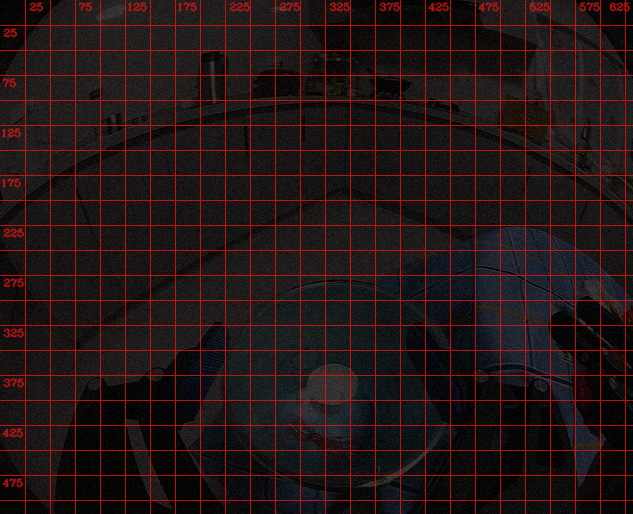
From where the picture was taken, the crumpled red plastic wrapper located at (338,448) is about 283 millimeters away.
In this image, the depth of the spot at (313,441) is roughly 299 millimeters.
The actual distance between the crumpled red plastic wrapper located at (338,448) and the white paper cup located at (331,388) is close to 103 millimeters.
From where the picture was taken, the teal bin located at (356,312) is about 305 millimeters away.
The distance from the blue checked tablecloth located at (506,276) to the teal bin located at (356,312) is 223 millimeters.
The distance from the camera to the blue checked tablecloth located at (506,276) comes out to 265 millimeters.
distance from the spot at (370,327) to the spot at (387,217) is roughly 1443 millimeters
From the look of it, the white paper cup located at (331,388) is 319 millimeters from the camera.
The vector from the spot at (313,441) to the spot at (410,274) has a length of 333 millimeters.
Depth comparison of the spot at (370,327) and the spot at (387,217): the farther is the spot at (387,217).
